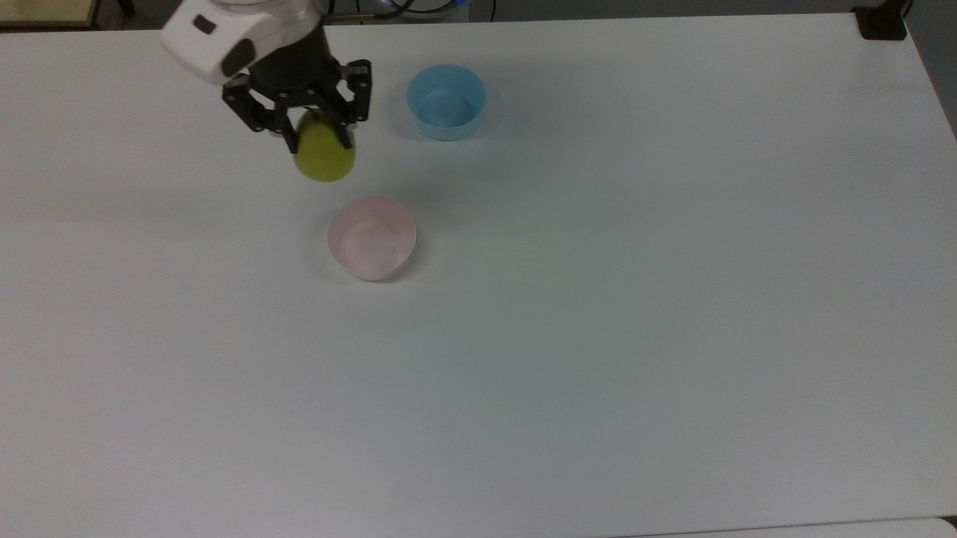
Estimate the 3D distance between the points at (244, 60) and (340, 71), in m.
0.120
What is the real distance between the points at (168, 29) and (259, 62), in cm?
7.3
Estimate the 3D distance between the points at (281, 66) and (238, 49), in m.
0.058
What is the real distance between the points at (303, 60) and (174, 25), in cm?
10.0
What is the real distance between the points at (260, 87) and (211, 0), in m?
0.120
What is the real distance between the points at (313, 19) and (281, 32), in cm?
3.1
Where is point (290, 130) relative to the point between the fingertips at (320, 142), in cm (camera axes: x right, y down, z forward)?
-2.6, -0.8, -2.1
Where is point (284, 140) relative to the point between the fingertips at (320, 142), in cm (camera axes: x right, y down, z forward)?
-3.0, 0.3, -2.7
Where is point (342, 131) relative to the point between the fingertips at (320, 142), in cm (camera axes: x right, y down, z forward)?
3.0, -0.6, -2.8
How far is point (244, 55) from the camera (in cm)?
51.0
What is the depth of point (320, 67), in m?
0.583
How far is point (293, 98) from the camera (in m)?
0.629
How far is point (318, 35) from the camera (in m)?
0.561
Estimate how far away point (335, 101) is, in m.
0.647
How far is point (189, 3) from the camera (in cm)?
50.6
